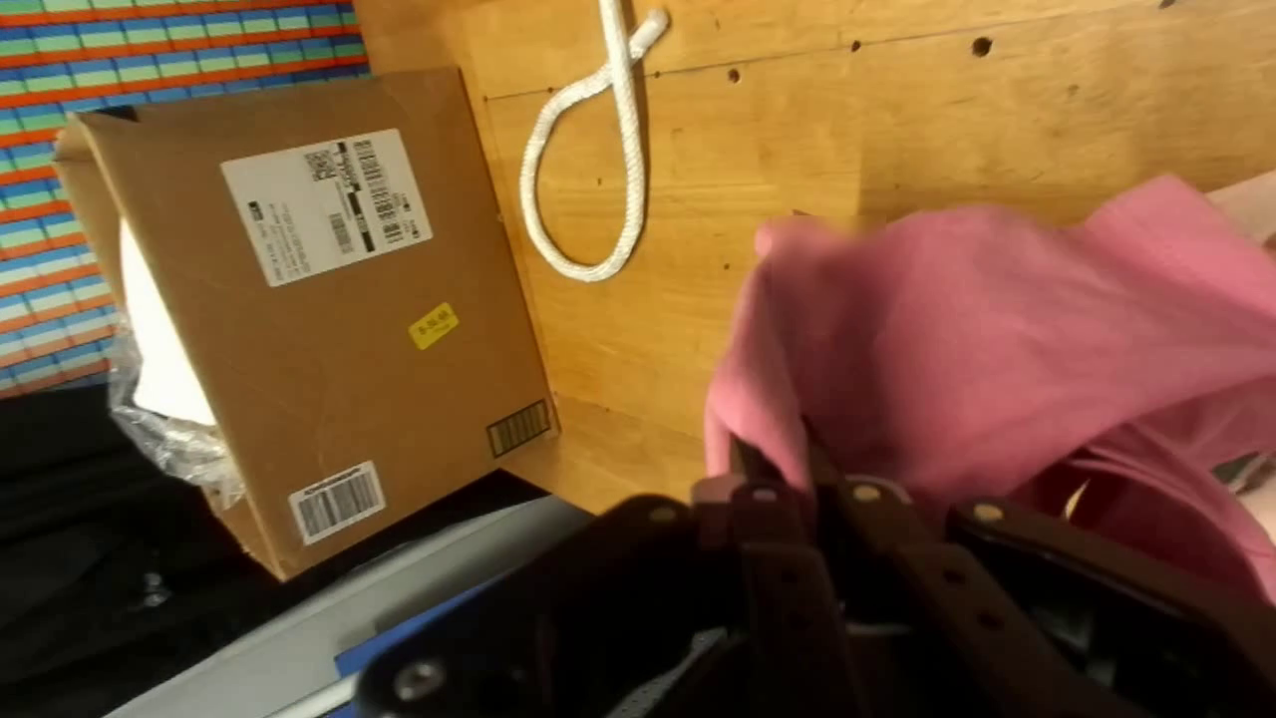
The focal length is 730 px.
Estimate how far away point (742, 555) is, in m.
0.10
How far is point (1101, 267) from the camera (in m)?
0.17
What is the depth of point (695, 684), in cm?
8.8
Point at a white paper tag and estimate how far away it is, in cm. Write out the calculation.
Location: (325, 195)
Edge pixels: (244, 226), (412, 174)
Apparent size = sqrt((412 - 244)**2 + (226 - 174)**2) = 176 px
Real size ~ 14.9 cm
Depth = focal length * real size / apparent size = 730 * 14.9 / 176 = 61.8 cm
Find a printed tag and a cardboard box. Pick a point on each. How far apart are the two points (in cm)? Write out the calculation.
Printed tag: pixel (432, 327), depth ~ 69.4 cm
Cardboard box: pixel (339, 282), depth ~ 63.1 cm
Offset in the image plane ~ 7.1 cm
Depth offset = 69.4 - 63.1 = 6.3 cm
Total distance = sqrt(offset in the image plane**2 + depth offset**2) = sqrt(7.1**2 + 6.3**2) = 9.5 cm
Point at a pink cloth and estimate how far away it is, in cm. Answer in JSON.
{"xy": [985, 345], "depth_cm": 16.8}
